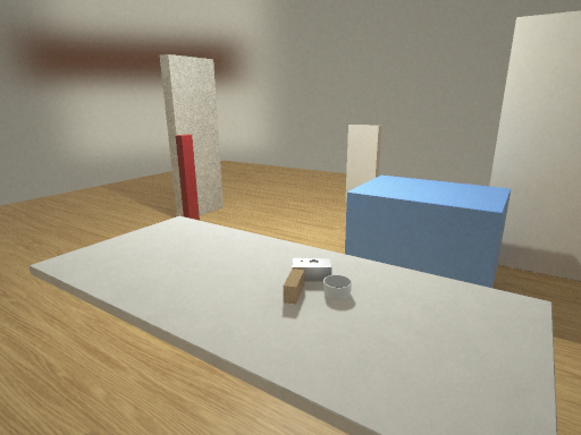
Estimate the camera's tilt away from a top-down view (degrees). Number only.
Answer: 72
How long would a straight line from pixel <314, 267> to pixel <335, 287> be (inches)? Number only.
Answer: 3
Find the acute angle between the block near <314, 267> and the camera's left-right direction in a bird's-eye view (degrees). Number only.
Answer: 3
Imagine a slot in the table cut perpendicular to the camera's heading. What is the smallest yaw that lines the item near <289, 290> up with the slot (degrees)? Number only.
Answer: 77
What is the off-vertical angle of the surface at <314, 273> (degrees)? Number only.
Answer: 2
